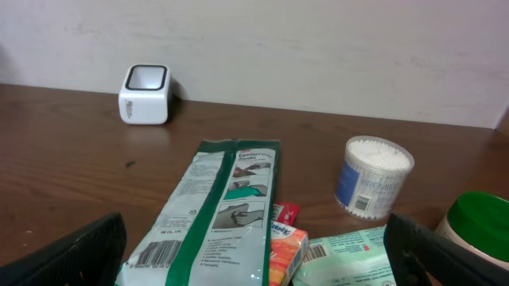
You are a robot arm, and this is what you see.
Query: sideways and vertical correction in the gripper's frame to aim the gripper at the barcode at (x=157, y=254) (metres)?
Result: Left 0.084 metres, down 0.113 metres
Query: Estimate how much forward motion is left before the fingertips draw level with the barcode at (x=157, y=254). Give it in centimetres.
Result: 9.2 centimetres
